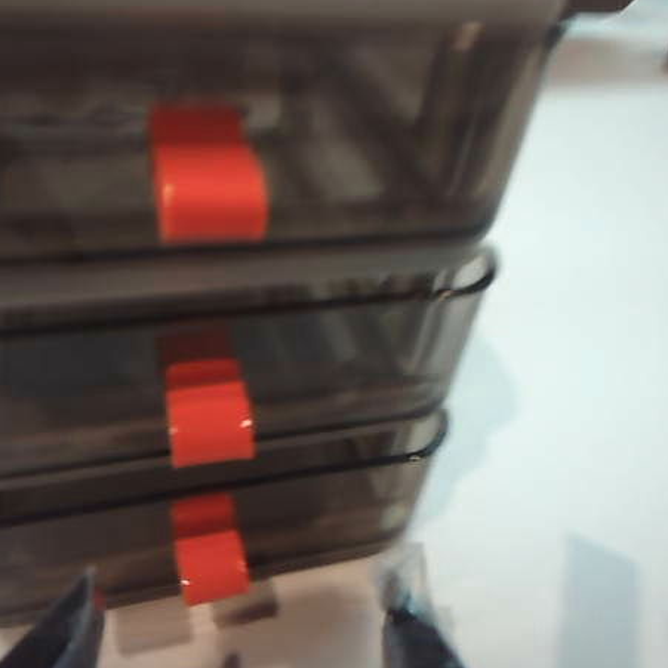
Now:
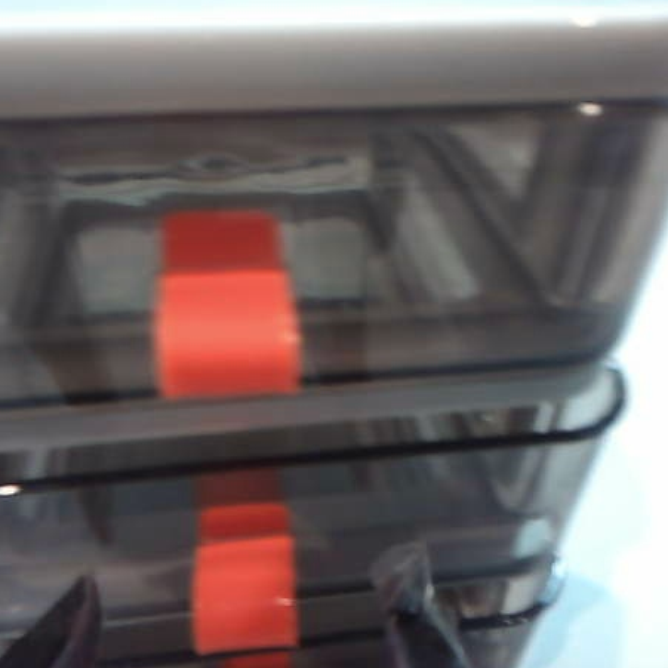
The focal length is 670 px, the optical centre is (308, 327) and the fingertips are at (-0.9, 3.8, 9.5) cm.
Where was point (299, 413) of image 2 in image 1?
[257, 273]
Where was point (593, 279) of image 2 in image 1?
[475, 171]
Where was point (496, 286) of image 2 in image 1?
[400, 187]
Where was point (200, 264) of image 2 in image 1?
[183, 139]
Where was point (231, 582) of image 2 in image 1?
[199, 412]
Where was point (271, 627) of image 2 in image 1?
[235, 445]
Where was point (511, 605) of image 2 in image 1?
[414, 444]
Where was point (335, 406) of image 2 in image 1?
[284, 269]
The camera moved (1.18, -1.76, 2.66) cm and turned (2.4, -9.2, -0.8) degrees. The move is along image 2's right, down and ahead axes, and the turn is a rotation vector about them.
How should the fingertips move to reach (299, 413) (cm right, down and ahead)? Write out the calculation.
Match in image 1: (257, 273)
Lens distortion: small
Without the rotation = (257, 273) rotated by (-2.4, 9.2, 0.8) degrees = (365, 301)
Parallax in y = 301 - 413 = -112 px
Pixels from centre = 301 - 327 = -26 px
Depth = (focal length * move down - pixels from centre * move ahead) / parallax = (670 * (-1.76) - (-26) * 2.66) / (-112) = (-1179.2 - (-69.16)) / (-112) = -1110.04 / (-112) = 9.9 cm
Right of the camera = (x - centre x) * depth / focal length = (299 - 308) * 9.9 / 670 = -0.1 cm
Down from the camera = (y - centre y) * depth / focal length = (413 - 327) * 9.9 / 670 = 1.3 cm
From the fingertips = (right, down, depth) - fingertips = (-0.1, 1.3, 9.9) - (-0.9, 3.8, 9.5) = (0.8, -2.5, 0.4) cm
Between the fingers? no
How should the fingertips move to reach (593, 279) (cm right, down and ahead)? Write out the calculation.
Match in image 1: (475, 171)
Lens distortion: small
Without the rotation = (475, 171) rotated by (-2.4, 9.2, 0.8) degrees = (595, 196)
Parallax in y = 196 - 279 = -83 px
Pixels from centre = 196 - 327 = -131 px
Depth = (focal length * move down - pixels from centre * move ahead) / parallax = (670 * (-1.76) - (-131) * 2.66) / (-83) = (-1179.2 - (-348.46)) / (-83) = -830.74 / (-83) = 10.0 cm
Right of the camera = (x - centre x) * depth / focal length = (593 - 308) * 10.0 / 670 = 4.3 cm
Down from the camera = (y - centre y) * depth / focal length = (279 - 327) * 10.0 / 670 = -0.7 cm
From the fingertips = (right, down, depth) - fingertips = (4.3, -0.7, 10.0) - (-0.9, 3.8, 9.5) = (5.2, -4.5, 0.5) cm
Between the fingers? no
